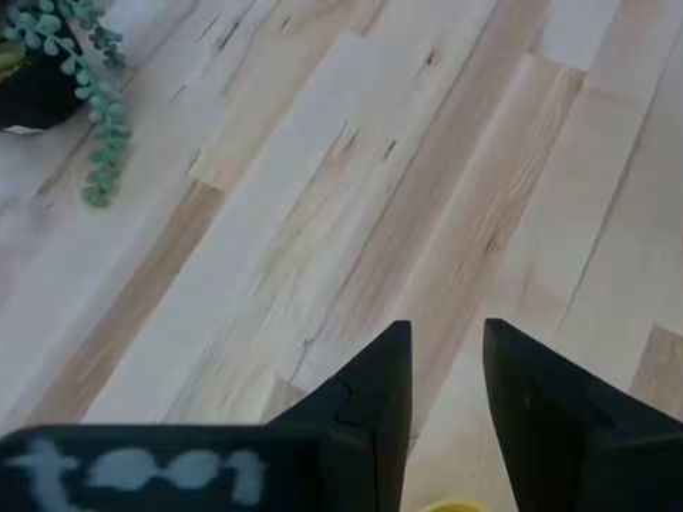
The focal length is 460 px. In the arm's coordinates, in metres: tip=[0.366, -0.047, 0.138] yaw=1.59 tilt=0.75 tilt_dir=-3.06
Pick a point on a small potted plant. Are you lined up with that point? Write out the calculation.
Small potted plant: pixel (26, 80)
Where the gripper would land if it went straight down: (445, 402)
Offset right in the image: about -0.258 m
Offset up in the image: about 0.190 m
Image right, in the arm's axes = (cos(yaw), sin(yaw)) = (cos(1.59), sin(1.59)) = (-0.019, 1.000)
Image up, in the arm's axes = (-sin(yaw), cos(yaw)) = (-1.000, -0.019)
Move = offset right * image right + offset up * image up = -0.258 * (-0.019, 1.000) + 0.190 * (-1.000, -0.019) = (-0.185, -0.262) m
Goal = tip + move = (0.366, -0.047) + (-0.185, -0.262) = (0.181, -0.309) m
Length of the move = sqrt((-0.185)^2 + (-0.262)^2) = 0.321 m
Lined up (within 0.02 m)? 0.321 >= 0.02, so no
